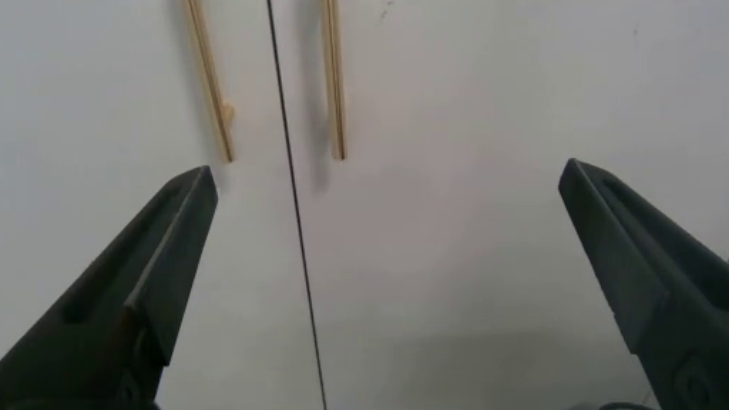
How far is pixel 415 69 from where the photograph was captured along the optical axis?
29.6 centimetres

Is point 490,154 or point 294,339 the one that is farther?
point 294,339

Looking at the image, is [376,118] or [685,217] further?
[685,217]

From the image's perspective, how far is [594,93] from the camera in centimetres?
31.7

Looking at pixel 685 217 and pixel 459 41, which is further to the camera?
pixel 685 217

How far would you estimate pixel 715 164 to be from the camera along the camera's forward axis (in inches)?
14.35

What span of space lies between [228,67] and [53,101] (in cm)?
11.8

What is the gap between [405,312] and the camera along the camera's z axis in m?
0.455

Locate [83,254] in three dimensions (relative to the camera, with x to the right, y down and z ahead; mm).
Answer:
(-234, 41, 380)

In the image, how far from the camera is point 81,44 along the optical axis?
0.272 m

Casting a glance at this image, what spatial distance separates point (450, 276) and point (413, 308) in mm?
53

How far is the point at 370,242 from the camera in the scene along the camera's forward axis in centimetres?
39.1

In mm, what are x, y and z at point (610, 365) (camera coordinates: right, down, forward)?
(284, 186, 542)

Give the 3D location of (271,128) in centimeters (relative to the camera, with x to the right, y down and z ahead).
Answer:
(-6.4, -5.2, 31.6)

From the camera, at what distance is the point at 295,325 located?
458mm

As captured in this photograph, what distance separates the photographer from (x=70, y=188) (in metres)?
0.336

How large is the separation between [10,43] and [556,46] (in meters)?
0.332

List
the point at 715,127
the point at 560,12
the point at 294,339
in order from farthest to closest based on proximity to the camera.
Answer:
the point at 294,339
the point at 715,127
the point at 560,12

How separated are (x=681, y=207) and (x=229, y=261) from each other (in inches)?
15.05

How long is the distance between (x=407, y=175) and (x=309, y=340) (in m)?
0.222

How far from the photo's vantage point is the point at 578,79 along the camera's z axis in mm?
309

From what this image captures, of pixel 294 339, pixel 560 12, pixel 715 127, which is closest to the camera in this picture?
pixel 560 12

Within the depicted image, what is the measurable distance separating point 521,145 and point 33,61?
326 millimetres
